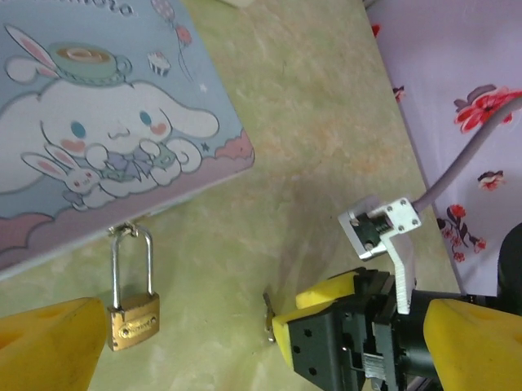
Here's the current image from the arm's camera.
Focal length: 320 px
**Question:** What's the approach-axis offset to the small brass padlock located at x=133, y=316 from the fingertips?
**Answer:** The remaining forward travel before the fingers are even with the small brass padlock located at x=133, y=316 is 5.7 centimetres.

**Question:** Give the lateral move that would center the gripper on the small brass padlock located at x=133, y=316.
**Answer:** Laterally, the small brass padlock located at x=133, y=316 lies away from the gripper tips by 7.6 centimetres left.

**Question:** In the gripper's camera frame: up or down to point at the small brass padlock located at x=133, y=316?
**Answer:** For the fingers to point right at the small brass padlock located at x=133, y=316, the wrist-cam view says move down.

